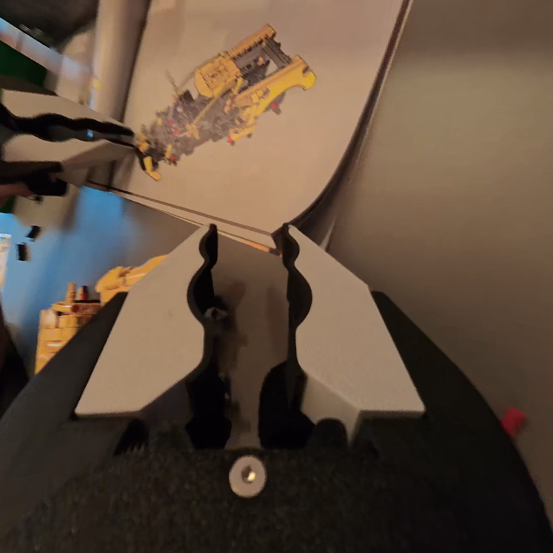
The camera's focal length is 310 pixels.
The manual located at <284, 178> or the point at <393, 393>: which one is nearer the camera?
That would be the point at <393, 393>.
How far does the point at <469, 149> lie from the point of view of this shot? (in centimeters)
The camera is 13.3 centimetres from the point at <469, 149>.
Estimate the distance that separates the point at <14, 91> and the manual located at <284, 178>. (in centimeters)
Approximately 25.1 centimetres.
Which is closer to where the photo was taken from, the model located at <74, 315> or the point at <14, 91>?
The model located at <74, 315> is closest.
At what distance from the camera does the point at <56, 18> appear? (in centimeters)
It's about 39.6 centimetres away.
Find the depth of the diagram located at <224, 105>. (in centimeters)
Approximately 21.8 centimetres.
